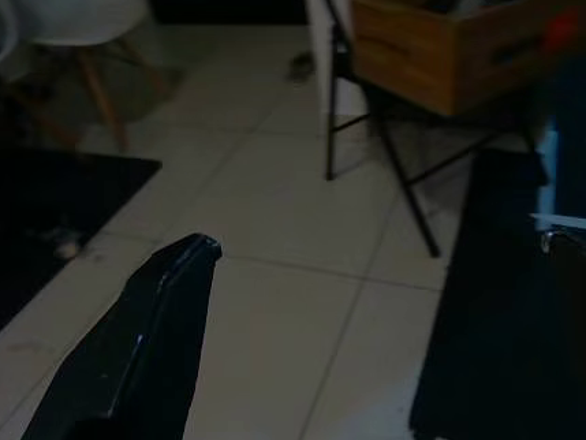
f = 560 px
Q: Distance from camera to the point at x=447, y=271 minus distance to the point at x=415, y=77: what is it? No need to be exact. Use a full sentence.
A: The depth of the point at x=447, y=271 exceeds that of the point at x=415, y=77 by 22 centimetres.
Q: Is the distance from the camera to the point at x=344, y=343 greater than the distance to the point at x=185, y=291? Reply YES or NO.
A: YES.
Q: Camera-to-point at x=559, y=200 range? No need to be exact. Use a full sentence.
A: Along the camera's viewing axis, the point at x=559, y=200 is 126 centimetres out.
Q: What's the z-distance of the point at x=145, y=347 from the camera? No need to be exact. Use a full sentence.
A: Seen from the camera, the point at x=145, y=347 lies at a depth of 8 centimetres.
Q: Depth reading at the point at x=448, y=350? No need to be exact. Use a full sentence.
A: Looking through the camera, the point at x=448, y=350 is about 102 centimetres away.
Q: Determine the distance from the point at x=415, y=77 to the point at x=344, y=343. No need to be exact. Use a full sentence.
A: Between the point at x=415, y=77 and the point at x=344, y=343, the distance is 52 centimetres.
